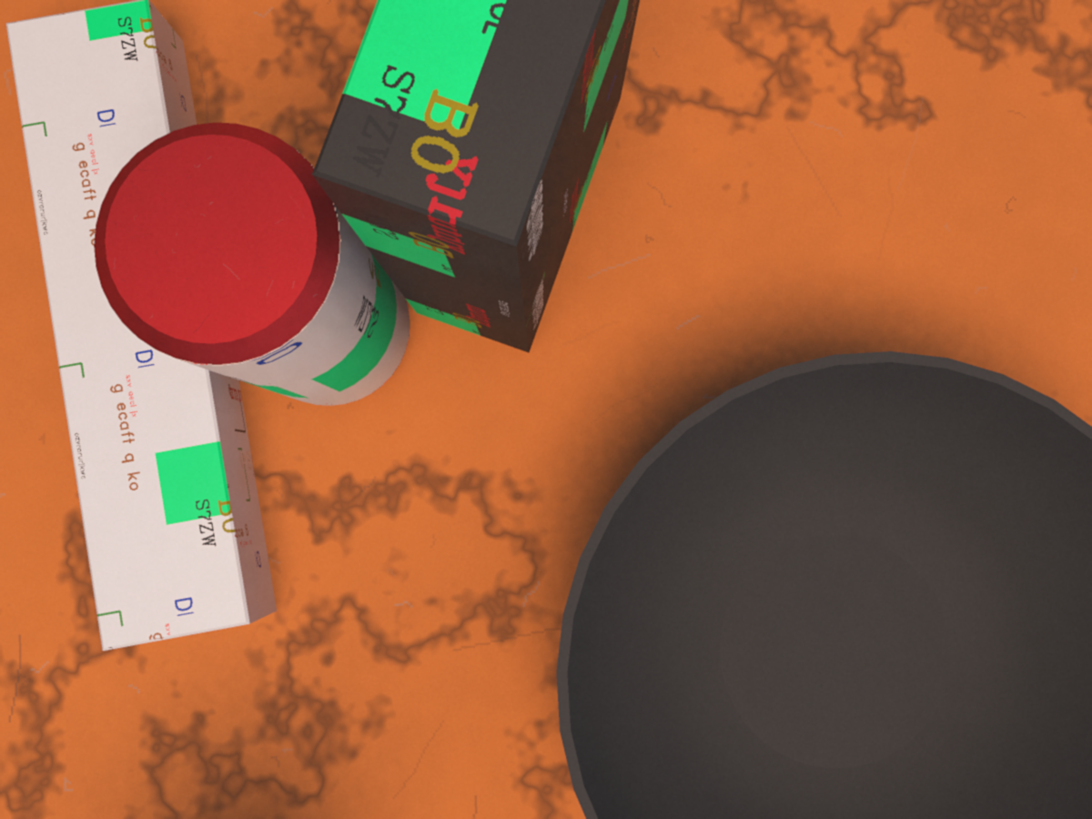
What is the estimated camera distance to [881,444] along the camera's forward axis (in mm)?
344

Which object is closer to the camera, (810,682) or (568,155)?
(568,155)

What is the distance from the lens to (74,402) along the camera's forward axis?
33.1 centimetres

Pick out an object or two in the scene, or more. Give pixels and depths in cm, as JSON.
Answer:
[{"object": "box", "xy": [118, 389], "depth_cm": 33.2}]

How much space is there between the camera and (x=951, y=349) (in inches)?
14.48

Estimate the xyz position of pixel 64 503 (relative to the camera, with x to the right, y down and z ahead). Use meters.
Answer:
(-0.159, 0.031, 0.364)

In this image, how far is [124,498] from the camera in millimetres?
330

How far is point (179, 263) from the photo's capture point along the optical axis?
23.4cm

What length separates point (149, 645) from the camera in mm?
361

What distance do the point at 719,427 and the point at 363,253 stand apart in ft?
0.38

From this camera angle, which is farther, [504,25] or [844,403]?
[844,403]

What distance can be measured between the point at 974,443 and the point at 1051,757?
0.326 ft

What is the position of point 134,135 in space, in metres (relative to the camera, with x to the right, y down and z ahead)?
(-0.126, -0.084, 0.337)

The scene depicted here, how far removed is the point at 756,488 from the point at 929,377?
6.6 centimetres

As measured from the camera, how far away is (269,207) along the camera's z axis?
23.5 cm

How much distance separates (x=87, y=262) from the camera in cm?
33.4

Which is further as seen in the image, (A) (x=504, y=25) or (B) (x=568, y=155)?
(B) (x=568, y=155)

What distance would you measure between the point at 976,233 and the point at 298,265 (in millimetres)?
241
